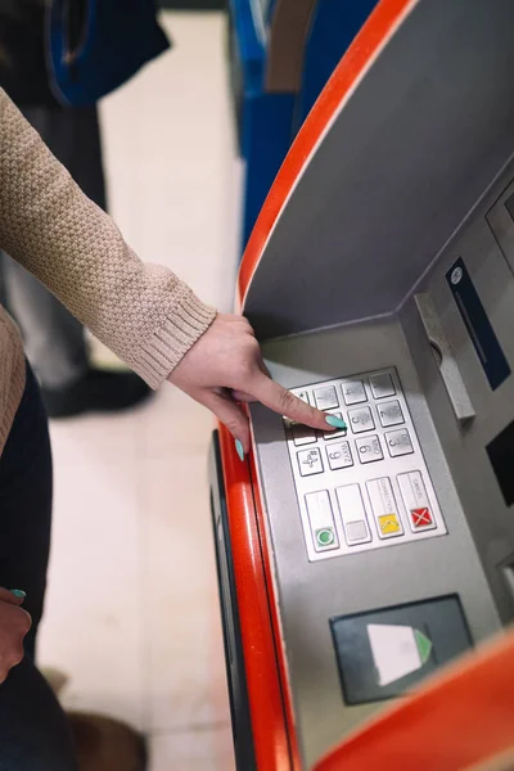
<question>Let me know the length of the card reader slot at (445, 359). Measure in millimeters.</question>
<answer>113 mm</answer>
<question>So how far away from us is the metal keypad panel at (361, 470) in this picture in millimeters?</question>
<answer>851 mm</answer>
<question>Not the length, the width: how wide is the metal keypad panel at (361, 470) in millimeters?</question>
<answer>108 mm</answer>
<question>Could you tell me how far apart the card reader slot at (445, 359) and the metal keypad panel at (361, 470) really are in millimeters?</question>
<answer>117 mm</answer>
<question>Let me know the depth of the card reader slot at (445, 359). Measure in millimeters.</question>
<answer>853 mm</answer>
